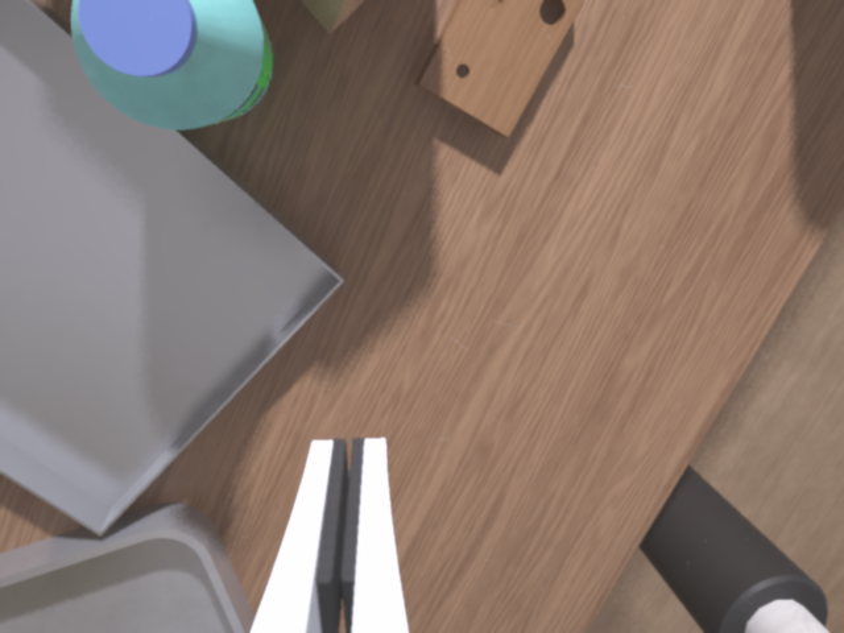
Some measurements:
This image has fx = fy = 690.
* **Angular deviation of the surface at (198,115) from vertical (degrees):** 29
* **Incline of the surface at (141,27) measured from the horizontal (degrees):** 0
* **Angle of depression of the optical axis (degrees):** 70
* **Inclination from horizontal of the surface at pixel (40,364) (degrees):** 0
